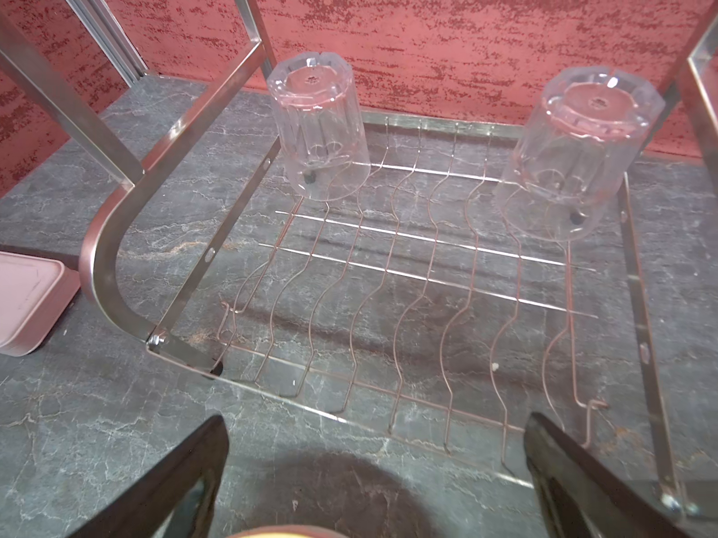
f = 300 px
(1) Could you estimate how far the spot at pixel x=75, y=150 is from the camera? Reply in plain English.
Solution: 0.472 metres from the camera.
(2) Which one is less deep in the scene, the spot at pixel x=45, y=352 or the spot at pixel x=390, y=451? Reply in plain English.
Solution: The nearer one is the spot at pixel x=390, y=451.
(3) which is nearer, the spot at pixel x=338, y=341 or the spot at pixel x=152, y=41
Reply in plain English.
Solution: Going with the spot at pixel x=338, y=341.
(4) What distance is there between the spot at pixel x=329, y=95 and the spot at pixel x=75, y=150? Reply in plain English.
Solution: Looks like 0.477 metres.
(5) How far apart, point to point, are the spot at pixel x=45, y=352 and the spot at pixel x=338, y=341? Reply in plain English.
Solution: That's roughly 0.292 metres.
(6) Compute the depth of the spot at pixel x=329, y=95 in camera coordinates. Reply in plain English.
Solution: It's about 0.227 metres away.
